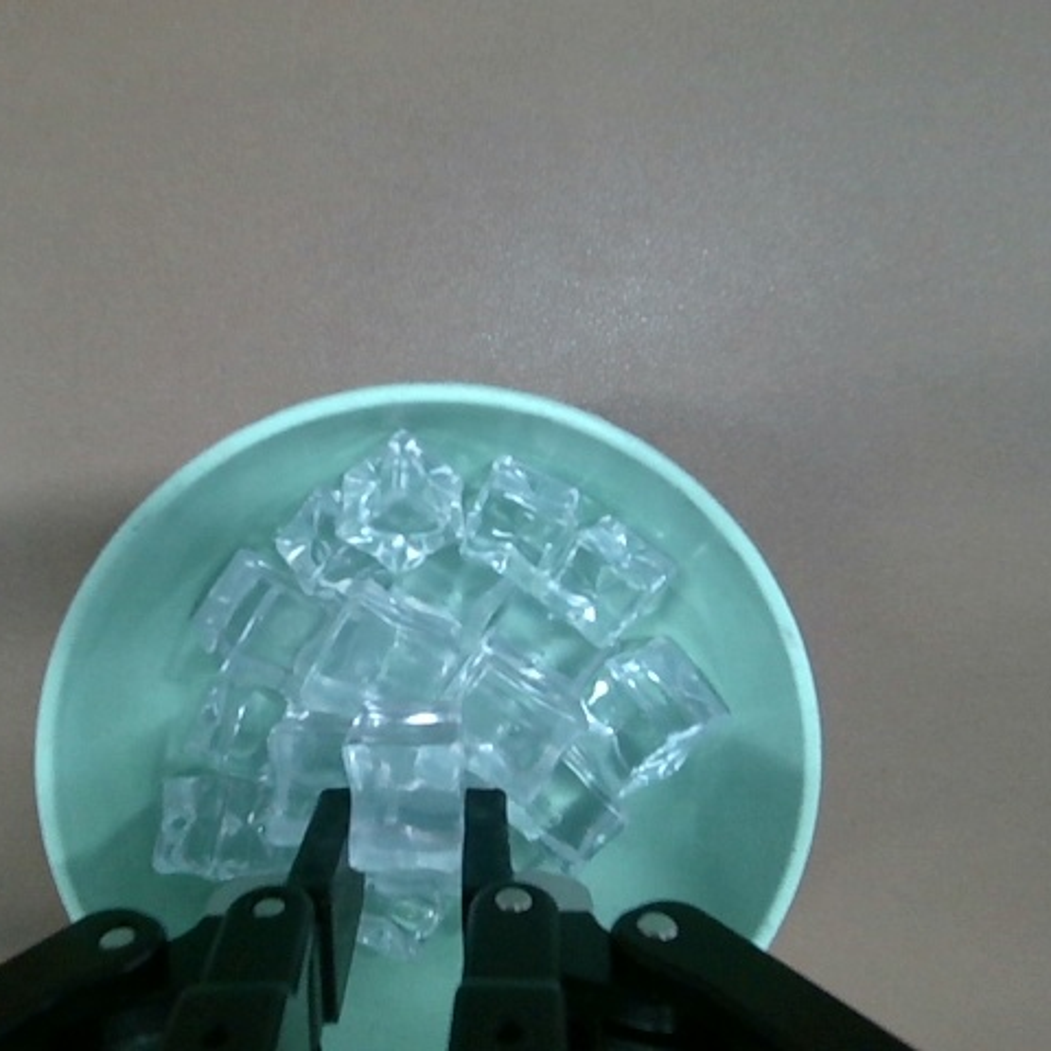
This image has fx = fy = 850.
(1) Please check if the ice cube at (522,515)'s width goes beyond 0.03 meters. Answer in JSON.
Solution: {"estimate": false}
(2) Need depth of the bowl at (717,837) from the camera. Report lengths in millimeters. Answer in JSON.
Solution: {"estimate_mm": 162}
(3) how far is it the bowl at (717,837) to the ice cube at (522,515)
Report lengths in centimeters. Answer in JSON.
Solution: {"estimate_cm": 7.2}
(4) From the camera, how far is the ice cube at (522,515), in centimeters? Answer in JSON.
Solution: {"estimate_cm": 16.3}
